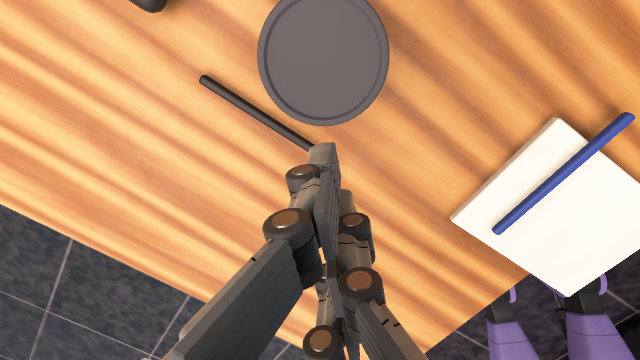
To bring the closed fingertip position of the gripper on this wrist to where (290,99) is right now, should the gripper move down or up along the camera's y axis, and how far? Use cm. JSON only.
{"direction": "up", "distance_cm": 8.2}

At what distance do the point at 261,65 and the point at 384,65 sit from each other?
8.8 centimetres

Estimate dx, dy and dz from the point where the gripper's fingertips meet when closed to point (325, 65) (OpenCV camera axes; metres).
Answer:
(-0.005, -0.103, 0.063)

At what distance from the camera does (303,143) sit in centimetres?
34.4

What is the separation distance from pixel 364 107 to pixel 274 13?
0.09 metres

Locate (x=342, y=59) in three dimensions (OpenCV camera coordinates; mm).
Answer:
(16, -86, 213)

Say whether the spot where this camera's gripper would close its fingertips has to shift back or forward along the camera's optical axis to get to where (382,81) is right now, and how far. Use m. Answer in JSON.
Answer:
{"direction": "forward", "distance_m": 0.064}

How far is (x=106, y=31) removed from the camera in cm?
31.4

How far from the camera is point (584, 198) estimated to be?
1.161 ft

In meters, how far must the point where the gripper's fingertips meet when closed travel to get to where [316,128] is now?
0.21

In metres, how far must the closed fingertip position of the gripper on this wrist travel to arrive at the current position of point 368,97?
0.11

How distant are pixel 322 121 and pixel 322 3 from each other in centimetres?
7.9

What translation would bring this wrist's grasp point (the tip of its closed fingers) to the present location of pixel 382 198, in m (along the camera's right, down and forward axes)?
(0.070, 0.003, 0.229)

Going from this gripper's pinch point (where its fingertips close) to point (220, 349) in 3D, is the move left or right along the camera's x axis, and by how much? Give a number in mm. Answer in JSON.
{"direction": "left", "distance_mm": 30}

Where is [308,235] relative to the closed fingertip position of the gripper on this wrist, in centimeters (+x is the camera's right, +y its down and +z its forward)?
(-1.3, -0.5, -6.6)

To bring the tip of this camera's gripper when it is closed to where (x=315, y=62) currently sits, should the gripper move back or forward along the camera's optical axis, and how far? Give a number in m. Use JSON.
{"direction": "forward", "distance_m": 0.063}

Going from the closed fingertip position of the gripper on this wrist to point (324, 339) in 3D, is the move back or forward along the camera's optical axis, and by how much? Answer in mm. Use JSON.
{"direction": "back", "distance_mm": 41}

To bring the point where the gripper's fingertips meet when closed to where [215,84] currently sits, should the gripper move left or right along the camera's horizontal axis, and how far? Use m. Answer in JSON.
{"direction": "left", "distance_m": 0.122}

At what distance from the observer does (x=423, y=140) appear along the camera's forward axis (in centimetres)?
34.6

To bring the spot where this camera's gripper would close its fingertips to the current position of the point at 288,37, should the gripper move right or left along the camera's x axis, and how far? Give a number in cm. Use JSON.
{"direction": "left", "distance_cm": 3.1}
